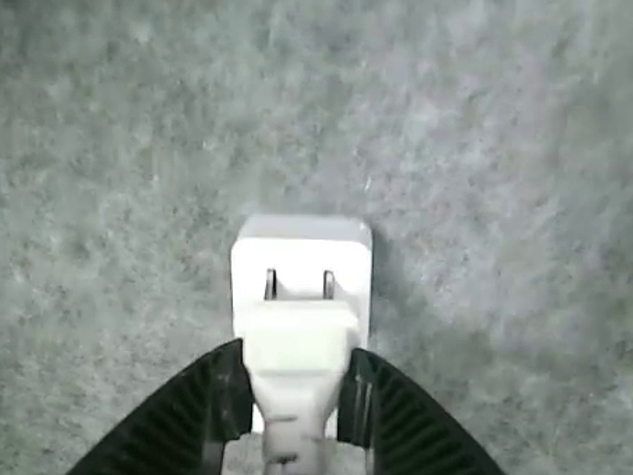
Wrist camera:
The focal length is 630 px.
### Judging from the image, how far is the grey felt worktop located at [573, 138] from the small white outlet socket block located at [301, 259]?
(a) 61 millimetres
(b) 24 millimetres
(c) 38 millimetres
(a) 61 millimetres

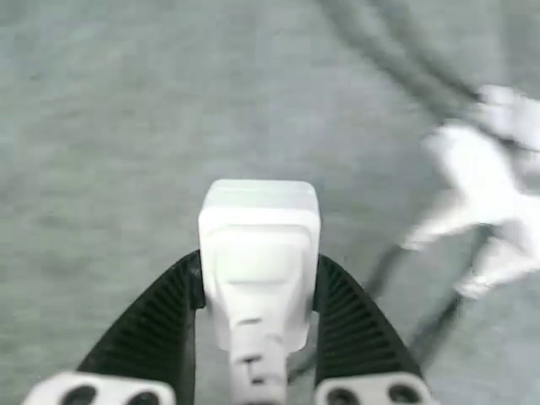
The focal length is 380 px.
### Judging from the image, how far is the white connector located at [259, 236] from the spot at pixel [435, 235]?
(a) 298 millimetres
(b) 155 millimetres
(b) 155 millimetres

